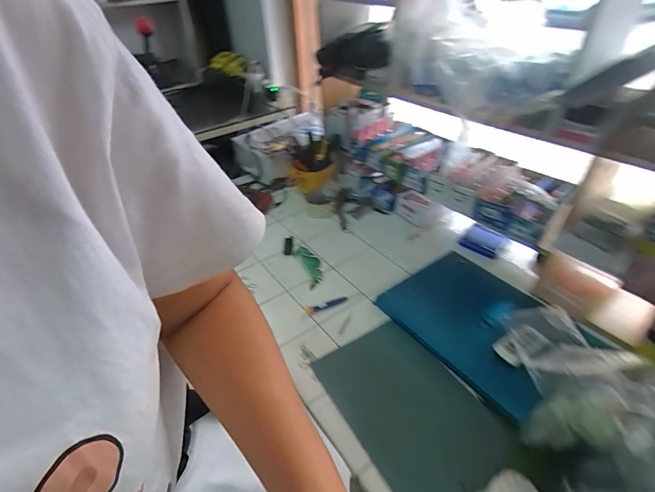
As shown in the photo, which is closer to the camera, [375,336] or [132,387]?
[132,387]

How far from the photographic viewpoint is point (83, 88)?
160 mm

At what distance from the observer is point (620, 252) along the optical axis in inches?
22.12

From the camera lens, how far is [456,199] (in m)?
0.770

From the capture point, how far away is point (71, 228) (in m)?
0.154

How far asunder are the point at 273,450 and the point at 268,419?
0.018 meters

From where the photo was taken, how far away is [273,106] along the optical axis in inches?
45.87

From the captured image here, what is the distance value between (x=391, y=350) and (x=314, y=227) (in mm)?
411

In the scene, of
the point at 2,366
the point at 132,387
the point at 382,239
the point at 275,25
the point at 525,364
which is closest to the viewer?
the point at 2,366

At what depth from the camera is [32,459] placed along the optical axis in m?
0.146

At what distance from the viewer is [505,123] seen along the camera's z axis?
0.632m

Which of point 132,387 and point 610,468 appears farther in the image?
point 610,468

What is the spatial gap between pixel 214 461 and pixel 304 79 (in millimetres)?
1186

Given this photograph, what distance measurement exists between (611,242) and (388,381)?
412 millimetres

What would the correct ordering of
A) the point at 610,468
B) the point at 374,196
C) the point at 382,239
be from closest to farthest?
the point at 610,468, the point at 382,239, the point at 374,196

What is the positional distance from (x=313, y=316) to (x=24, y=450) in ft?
1.844

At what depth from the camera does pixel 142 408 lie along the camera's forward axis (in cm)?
19.1

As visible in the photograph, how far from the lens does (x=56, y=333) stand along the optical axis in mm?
155

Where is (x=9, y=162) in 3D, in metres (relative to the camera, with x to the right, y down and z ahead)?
(-0.123, -0.032, 0.140)

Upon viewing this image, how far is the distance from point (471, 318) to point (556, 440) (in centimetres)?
23.6

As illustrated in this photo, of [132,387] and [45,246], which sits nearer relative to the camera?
[45,246]

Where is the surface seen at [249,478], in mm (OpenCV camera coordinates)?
(-80, 241, 375)

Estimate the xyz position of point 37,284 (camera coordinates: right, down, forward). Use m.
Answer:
(-0.119, 0.016, 0.149)
